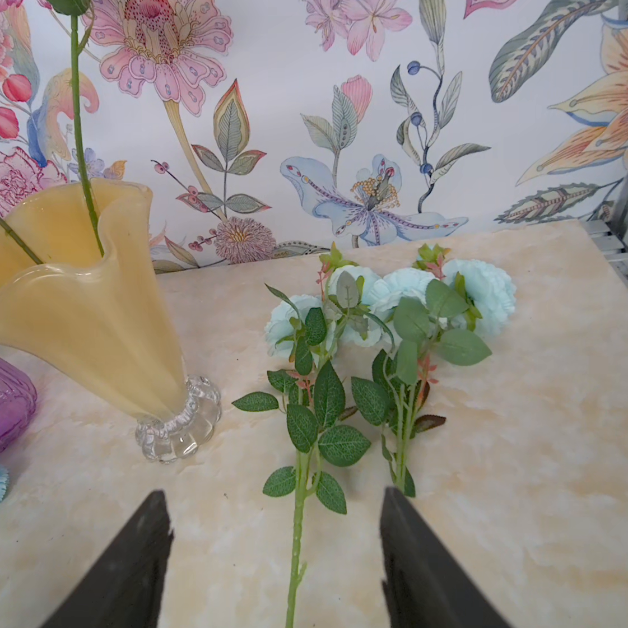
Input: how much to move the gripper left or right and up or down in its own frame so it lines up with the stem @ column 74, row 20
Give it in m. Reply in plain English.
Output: To center the stem @ column 74, row 20 on the tool axis, the gripper moves 0.149 m to the left and 0.137 m up.
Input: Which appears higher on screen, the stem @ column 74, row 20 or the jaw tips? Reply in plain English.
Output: In the picture, the stem @ column 74, row 20 appears higher than the jaw tips.
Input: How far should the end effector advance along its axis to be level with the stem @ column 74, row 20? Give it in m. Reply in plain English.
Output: Along the tool axis, the stem @ column 74, row 20 sits beyond the tool tip by 0.269 m.
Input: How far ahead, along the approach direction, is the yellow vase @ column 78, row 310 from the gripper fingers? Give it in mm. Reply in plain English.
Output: The gripper's remaining advance to be level with the yellow vase @ column 78, row 310 is 136 mm.
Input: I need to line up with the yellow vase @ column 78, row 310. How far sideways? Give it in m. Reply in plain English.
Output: Taken left-right from the claw, the yellow vase @ column 78, row 310 is located 0.118 m to the left.
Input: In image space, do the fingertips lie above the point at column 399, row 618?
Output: Yes.
